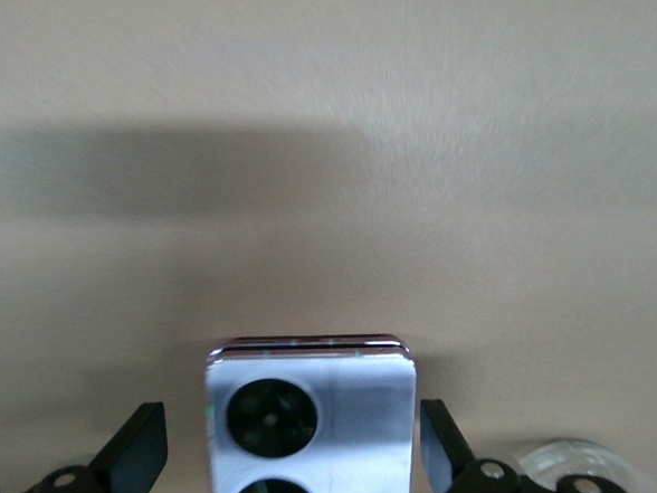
<question>Say the depth of the surface at x=451, y=492. (Unit: centimeters)</question>
<answer>9.5 cm.</answer>
<question>how far is it the surface at x=67, y=200 to the surface at x=294, y=247
(Unit: centimeters)</question>
<answer>8.2 cm.</answer>
<question>From where this photo was taken, how far away is the surface at x=219, y=204 in centimeters?</question>
<answer>15.4 cm.</answer>
<question>Estimate depth: the surface at x=359, y=87. (Unit: centimeters)</question>
<answer>14.9 cm.</answer>
<question>From this vantage point, how far off is the surface at x=294, y=247 in centimeters?</question>
<answer>15.9 cm.</answer>
<question>What is the distance between the surface at x=359, y=87 and the surface at x=468, y=153, measured point to point in centimeters?</question>
<answer>4.6 cm.</answer>
<question>How far is the surface at x=468, y=153 from where the picture was taken in centimeters?</question>
<answer>15.6 cm.</answer>
<question>How far off is the surface at x=93, y=292 from whoever took this picture in centimeters?</question>
<answer>15.8 cm.</answer>
